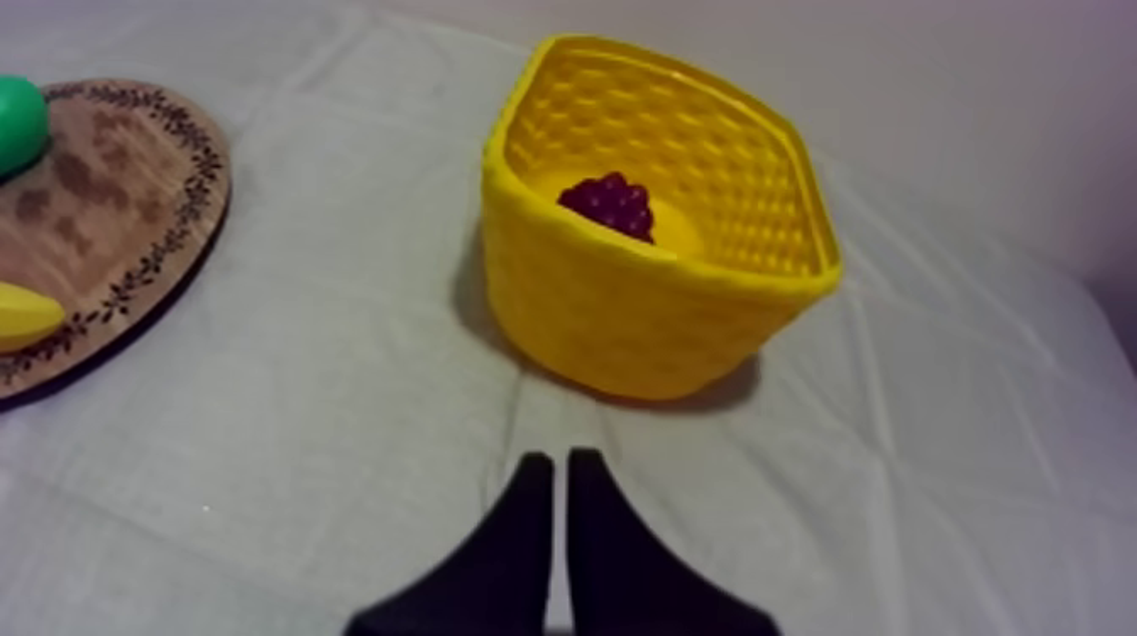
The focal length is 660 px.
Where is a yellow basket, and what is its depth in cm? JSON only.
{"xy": [642, 317], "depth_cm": 28.5}
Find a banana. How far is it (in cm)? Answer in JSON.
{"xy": [32, 315], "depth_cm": 22.9}
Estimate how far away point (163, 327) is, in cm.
28.4
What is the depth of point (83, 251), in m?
0.290
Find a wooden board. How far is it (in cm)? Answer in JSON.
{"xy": [112, 208], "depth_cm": 31.6}
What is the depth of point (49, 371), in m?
0.233
